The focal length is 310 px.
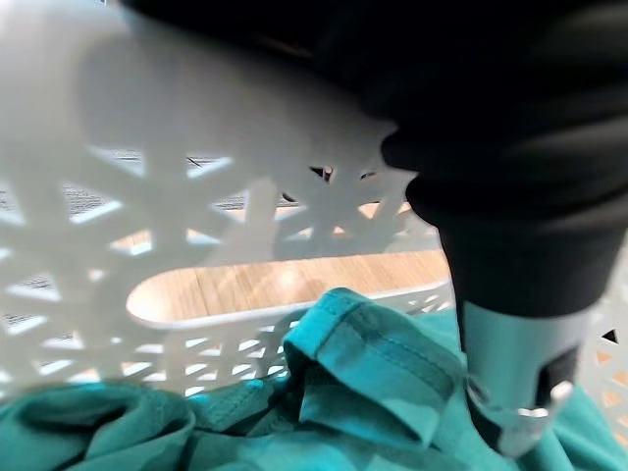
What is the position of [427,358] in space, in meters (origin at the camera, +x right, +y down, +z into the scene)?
(0.039, 0.037, 0.111)

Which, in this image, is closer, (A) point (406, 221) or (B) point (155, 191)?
(B) point (155, 191)

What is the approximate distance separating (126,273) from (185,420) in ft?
0.241

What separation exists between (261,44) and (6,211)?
0.202 feet

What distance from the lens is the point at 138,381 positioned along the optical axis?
11.6 cm

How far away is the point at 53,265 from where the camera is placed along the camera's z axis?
74mm

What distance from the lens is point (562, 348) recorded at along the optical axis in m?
0.068

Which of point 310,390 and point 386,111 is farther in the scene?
point 310,390

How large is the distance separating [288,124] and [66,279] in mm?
68

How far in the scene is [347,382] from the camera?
0.109 meters

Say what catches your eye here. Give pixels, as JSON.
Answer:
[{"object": "teal cloth", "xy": [373, 364]}]

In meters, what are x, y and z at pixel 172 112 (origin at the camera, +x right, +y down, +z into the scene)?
(-0.030, -0.029, 0.062)

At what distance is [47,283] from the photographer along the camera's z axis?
7.8 cm

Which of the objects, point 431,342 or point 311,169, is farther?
point 431,342

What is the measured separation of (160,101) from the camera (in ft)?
0.197

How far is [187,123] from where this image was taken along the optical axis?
6.4cm

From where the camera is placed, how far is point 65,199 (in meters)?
0.065

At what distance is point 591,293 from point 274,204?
7.4 centimetres
